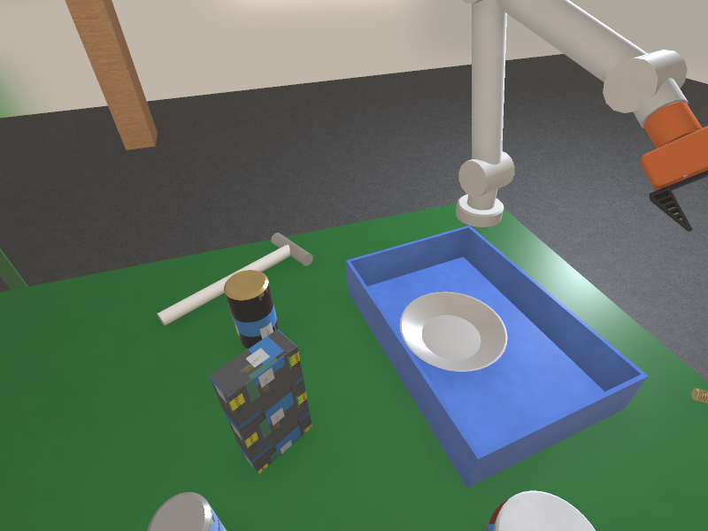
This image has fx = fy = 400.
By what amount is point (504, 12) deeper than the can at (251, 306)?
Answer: 12.3 cm
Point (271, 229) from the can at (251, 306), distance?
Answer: 172.3 cm
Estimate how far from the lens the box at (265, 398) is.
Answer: 43.6 cm
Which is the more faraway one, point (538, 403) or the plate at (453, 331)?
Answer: the plate at (453, 331)
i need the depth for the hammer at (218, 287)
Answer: 73.8 cm
